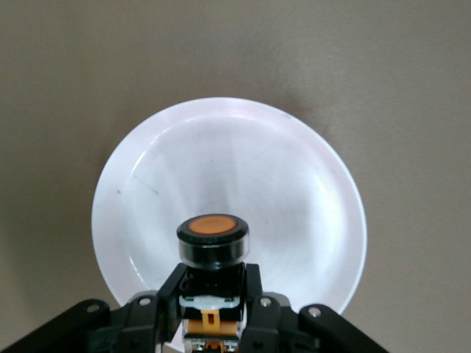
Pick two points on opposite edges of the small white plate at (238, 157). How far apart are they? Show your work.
Physical size: about 18.1 cm
Edges: (94, 198), (362, 208)
Size in the image = sqrt((362 - 94)^2 + (208 - 198)^2) = 268 px
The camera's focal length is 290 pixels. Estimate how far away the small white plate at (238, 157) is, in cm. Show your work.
Depth = focal length * physical size / size in the image = 290 * 18.1 / 268 = 19.6 cm
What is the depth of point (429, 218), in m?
0.189
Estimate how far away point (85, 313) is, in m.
0.108
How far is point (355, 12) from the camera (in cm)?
17.5
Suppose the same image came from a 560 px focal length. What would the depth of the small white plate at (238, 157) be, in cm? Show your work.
Depth = focal length * physical size / size in the image = 560 * 18.1 / 268 = 37.8 cm
